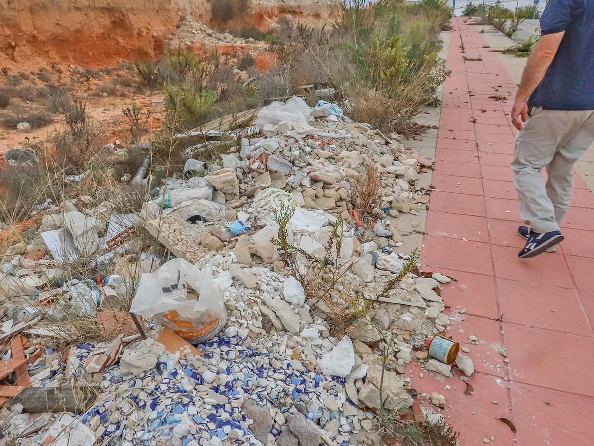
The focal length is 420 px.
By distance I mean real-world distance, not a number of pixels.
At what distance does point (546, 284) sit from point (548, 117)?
3.48ft

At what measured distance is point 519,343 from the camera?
238 cm

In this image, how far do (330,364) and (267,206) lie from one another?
1.52 m

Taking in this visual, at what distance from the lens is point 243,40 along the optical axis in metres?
16.0

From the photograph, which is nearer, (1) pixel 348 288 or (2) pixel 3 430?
(2) pixel 3 430

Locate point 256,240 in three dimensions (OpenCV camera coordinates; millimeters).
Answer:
(-283, 121, 2793)

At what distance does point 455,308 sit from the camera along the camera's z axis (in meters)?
2.62

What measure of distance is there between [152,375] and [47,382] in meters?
0.47

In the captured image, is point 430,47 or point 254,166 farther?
point 430,47

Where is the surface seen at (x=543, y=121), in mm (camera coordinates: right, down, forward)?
(1549, -644, 2840)

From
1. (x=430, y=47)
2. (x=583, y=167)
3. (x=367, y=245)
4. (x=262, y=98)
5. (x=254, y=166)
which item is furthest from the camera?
(x=430, y=47)

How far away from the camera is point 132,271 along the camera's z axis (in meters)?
2.35

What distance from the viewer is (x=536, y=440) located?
1.88 meters

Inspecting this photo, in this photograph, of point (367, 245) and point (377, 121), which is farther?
point (377, 121)

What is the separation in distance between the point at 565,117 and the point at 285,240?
1895 mm

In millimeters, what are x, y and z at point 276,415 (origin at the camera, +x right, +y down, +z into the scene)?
(-94, 805, 1744)

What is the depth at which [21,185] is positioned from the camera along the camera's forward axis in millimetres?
4757

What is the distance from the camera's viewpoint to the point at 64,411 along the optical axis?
1.58 meters

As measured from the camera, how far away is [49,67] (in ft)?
35.9

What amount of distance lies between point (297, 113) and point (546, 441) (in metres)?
3.94

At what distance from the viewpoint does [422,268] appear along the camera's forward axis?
9.72ft

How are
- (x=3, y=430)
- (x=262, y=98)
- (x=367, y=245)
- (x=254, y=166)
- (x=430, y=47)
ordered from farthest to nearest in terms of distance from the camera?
(x=430, y=47) → (x=262, y=98) → (x=254, y=166) → (x=367, y=245) → (x=3, y=430)

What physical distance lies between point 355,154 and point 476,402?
8.96 ft
